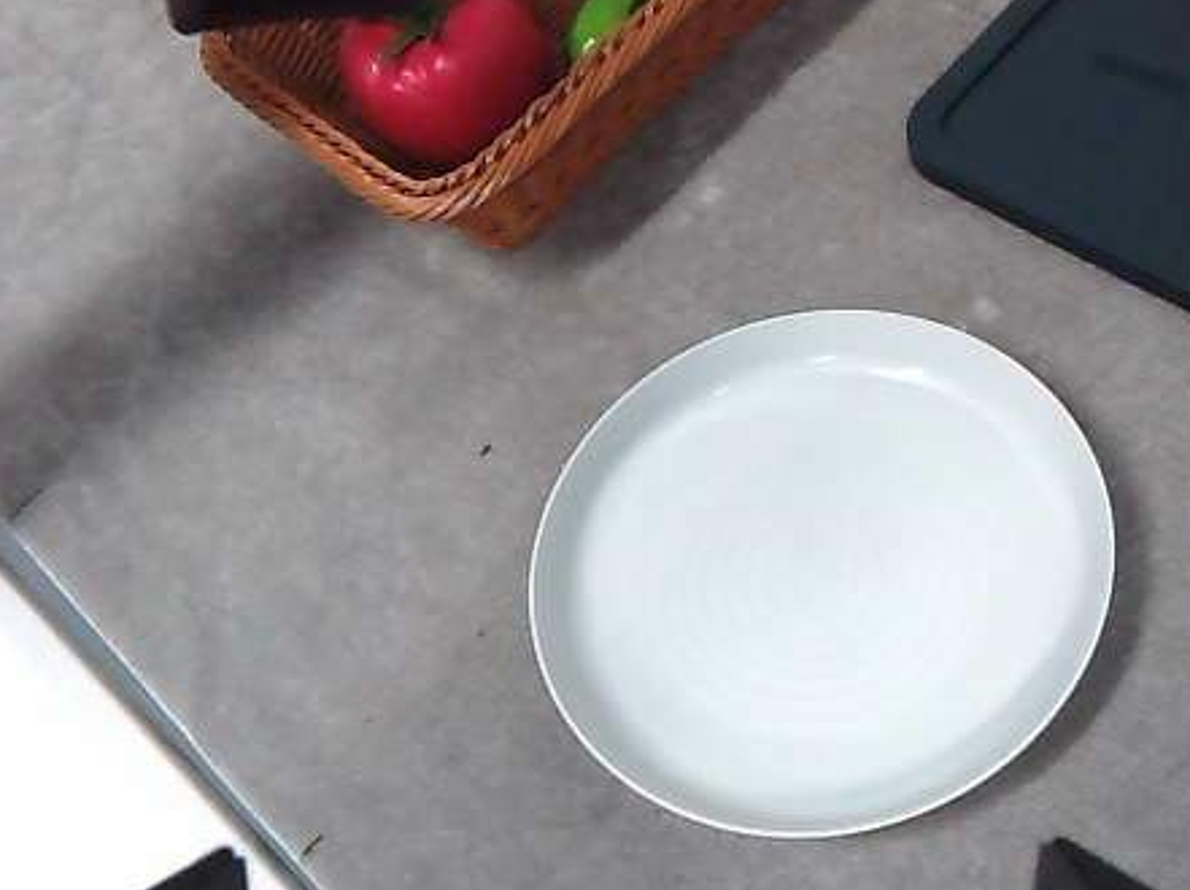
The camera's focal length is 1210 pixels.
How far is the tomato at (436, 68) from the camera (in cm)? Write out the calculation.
Actual span ≈ 8.3 cm
Edges: (363, 124), (526, 1)
Apparent span = √((526 - 363)² + (124 - 1)²) = 204 px
Depth = focal length × actual span / apparent span = 1210 × 8.3 / 204 = 49.2 cm
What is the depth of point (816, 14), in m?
0.51
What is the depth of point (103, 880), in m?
0.43
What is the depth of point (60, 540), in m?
0.51
